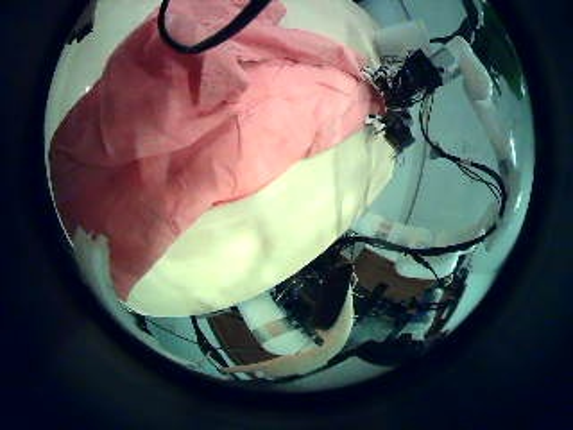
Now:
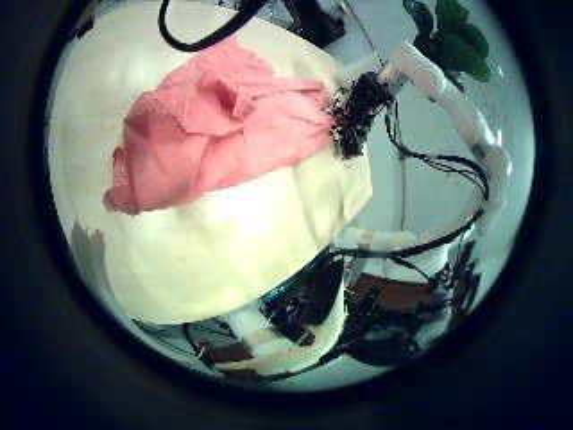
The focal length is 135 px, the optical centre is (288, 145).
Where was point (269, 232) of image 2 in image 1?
[294, 226]
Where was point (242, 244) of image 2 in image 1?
[263, 242]
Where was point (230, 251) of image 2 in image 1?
[248, 251]
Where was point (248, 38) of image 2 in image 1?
out of view
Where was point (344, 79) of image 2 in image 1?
[383, 45]
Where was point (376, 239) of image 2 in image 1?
[394, 230]
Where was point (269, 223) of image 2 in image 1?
[295, 216]
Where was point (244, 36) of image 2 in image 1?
out of view
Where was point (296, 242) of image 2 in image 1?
[319, 232]
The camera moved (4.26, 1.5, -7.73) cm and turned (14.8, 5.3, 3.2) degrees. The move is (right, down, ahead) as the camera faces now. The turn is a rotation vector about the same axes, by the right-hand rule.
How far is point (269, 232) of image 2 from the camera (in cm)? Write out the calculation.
Same point in image 1: (294, 226)
Lens distortion: too large to triangulate
Depth ≈ 25.9 cm
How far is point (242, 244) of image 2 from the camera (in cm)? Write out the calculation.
Same point in image 1: (263, 242)
Lens distortion: too large to triangulate
Depth ≈ 21.7 cm
